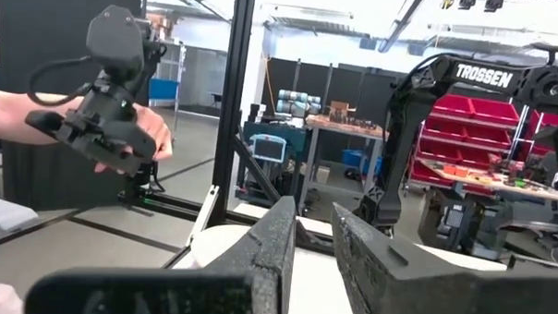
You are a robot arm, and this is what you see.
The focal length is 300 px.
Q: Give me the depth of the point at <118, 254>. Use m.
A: 1.92 metres
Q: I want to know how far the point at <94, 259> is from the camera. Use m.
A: 1.83 metres
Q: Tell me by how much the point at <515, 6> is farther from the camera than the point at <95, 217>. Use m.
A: 1.14 metres
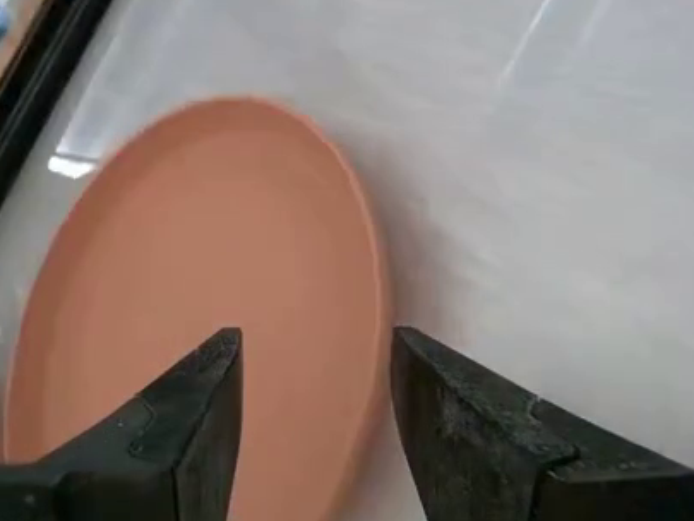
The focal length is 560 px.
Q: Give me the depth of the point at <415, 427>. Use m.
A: 0.10 metres
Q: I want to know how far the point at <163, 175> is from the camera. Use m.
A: 0.23 metres
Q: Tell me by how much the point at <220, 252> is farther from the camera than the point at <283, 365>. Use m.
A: 0.03 metres
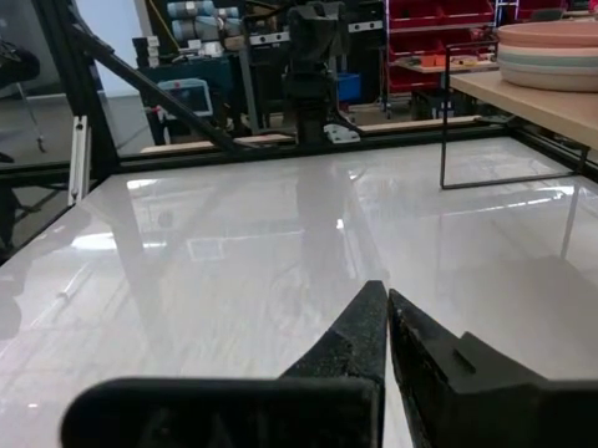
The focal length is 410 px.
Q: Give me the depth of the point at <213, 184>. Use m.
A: 0.63 metres
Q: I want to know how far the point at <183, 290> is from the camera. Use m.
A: 0.39 metres
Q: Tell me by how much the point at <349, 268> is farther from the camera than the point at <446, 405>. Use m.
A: 0.33 metres
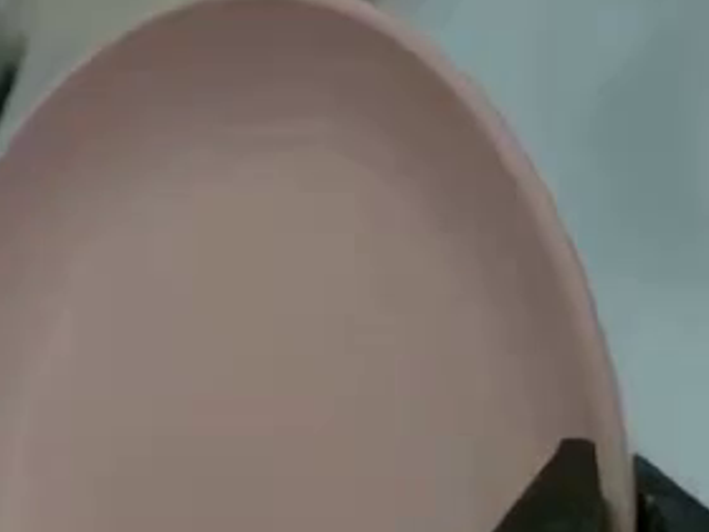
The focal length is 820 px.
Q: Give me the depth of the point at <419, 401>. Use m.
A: 0.13 metres
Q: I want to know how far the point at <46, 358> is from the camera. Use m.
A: 0.21 metres
